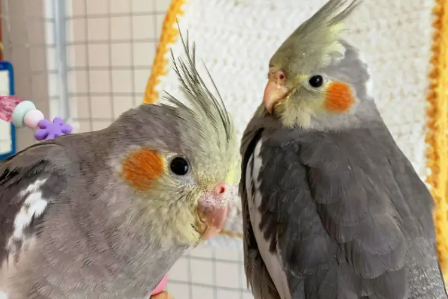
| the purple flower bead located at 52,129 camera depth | 0.280 meters |
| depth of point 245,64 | 0.375 meters |
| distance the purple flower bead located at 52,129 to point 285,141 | 0.099 meters |
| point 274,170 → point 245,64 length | 0.100 meters |
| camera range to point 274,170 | 0.292 meters |
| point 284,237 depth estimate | 0.279 meters |
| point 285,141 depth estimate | 0.305 meters |
